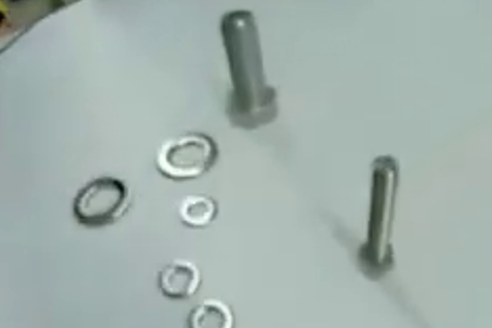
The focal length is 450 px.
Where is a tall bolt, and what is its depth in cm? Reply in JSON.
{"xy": [251, 97], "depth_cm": 25.7}
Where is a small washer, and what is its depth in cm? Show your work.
Pixel: (198, 144)
Endpoints: (157, 166), (215, 147)
Span in the image = sqrt((215 - 157)^2 + (166 - 147)^2) = 61 px
Real span ≈ 3.5 cm
Distance = focal length * real span / span in the image = 450 * 3.5 / 61 = 25.8 cm
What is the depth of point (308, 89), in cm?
28.2
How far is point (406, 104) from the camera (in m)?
0.258
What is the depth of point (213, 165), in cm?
24.8
